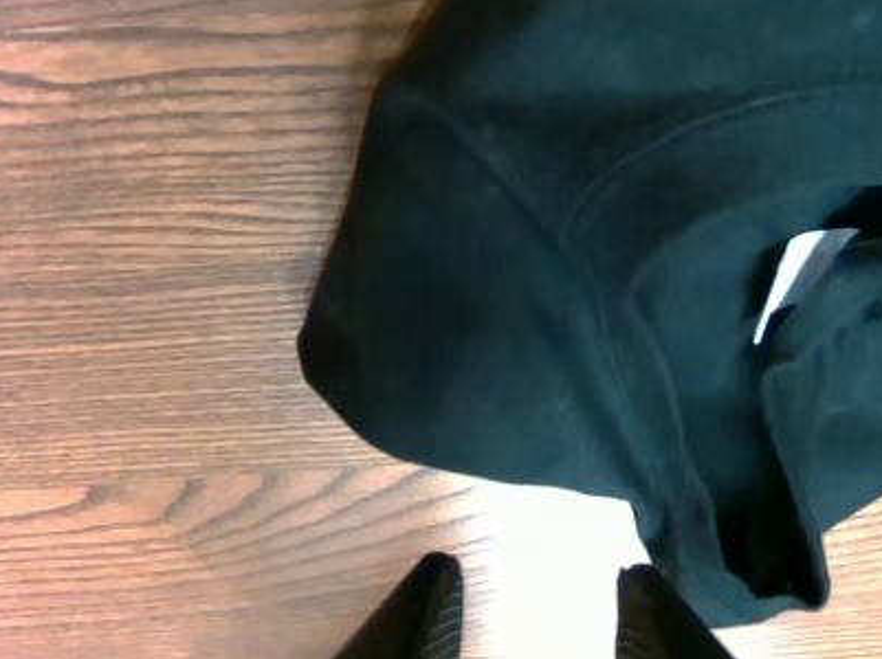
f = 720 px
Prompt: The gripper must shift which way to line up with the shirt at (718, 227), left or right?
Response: right

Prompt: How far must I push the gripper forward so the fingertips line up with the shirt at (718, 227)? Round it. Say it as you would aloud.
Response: thirteen centimetres

